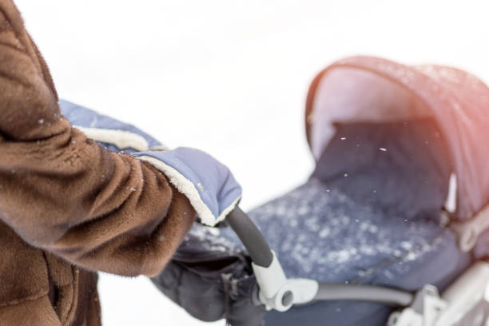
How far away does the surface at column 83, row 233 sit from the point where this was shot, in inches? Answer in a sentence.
Looking through the camera, the surface at column 83, row 233 is about 41.6 inches away.
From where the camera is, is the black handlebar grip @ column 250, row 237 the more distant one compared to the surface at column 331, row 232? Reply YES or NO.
NO.
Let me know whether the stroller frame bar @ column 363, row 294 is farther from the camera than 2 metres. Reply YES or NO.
NO.
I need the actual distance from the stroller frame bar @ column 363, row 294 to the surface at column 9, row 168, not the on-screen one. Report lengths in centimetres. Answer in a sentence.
Taking depth into account, the stroller frame bar @ column 363, row 294 and the surface at column 9, row 168 are 84.0 centimetres apart.
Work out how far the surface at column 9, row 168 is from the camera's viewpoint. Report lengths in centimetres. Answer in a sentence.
In this image, the depth of the surface at column 9, row 168 is roughly 97.6 centimetres.
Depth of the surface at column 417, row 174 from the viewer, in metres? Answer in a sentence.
Measured from the camera, the surface at column 417, row 174 is 1.862 metres away.
